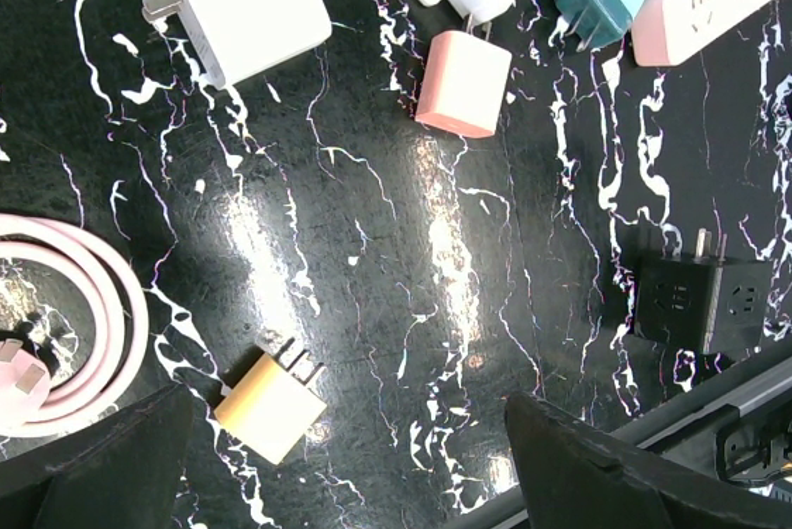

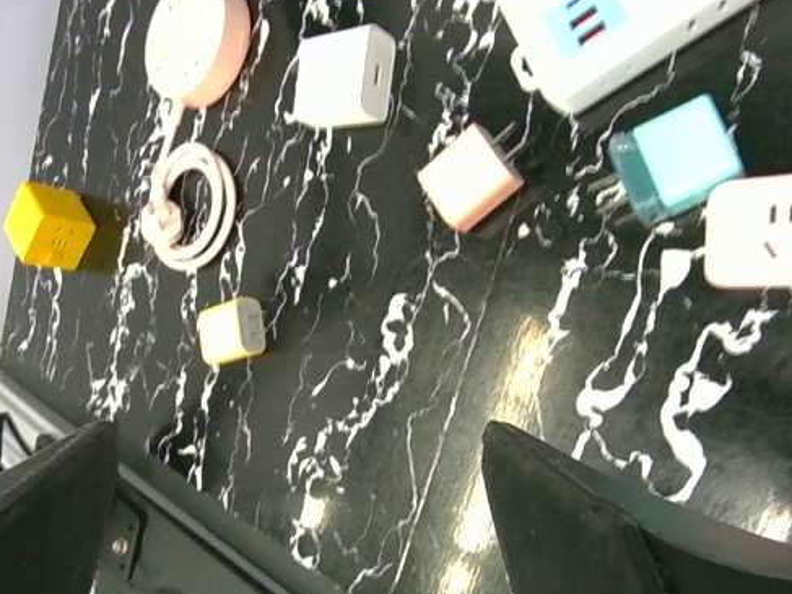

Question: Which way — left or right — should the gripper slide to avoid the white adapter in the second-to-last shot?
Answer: Right.

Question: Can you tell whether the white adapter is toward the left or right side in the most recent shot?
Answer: Right.

